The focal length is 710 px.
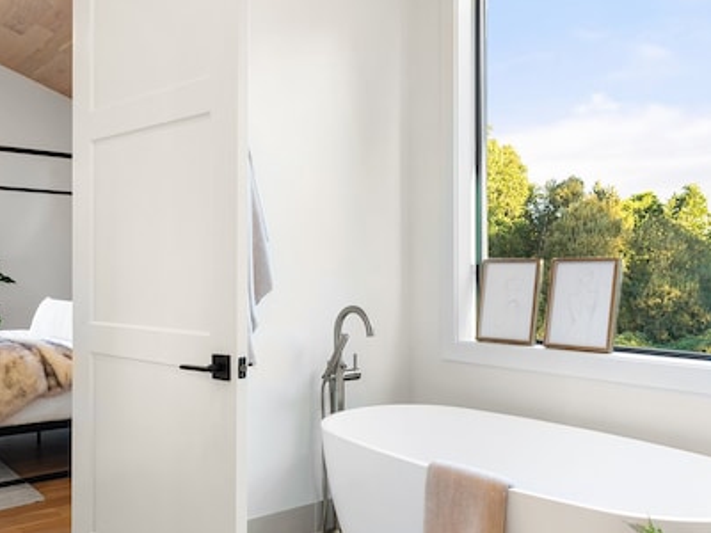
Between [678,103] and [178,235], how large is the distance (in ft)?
6.61

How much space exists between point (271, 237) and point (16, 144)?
4.70m

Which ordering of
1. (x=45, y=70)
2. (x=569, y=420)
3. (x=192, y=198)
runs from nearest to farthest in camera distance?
(x=192, y=198) < (x=569, y=420) < (x=45, y=70)

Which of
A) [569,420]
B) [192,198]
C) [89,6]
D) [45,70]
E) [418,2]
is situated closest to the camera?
[192,198]

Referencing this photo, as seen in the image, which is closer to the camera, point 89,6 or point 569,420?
point 89,6

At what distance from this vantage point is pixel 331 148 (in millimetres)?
3252

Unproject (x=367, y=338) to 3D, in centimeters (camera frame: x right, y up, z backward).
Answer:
(5, -34, -342)

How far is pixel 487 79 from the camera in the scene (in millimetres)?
3437

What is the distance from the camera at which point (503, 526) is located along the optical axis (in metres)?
1.95

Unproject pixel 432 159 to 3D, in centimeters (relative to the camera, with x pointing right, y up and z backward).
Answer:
(38, 53, -347)

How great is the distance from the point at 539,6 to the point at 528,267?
121 centimetres

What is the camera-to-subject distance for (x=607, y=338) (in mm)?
2868

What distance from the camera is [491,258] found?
3416 mm

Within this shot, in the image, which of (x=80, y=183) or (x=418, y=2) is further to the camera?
(x=418, y=2)

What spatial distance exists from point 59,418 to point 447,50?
2881mm

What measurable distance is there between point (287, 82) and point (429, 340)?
141cm

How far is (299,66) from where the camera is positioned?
313cm

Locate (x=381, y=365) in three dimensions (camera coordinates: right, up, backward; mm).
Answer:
(123, -479, -3467)

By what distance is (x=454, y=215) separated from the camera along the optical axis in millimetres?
3383

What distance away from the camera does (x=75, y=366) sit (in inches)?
96.4

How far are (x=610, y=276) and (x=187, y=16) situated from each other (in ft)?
6.42

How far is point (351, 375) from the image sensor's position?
3.12 m

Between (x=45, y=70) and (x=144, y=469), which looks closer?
(x=144, y=469)
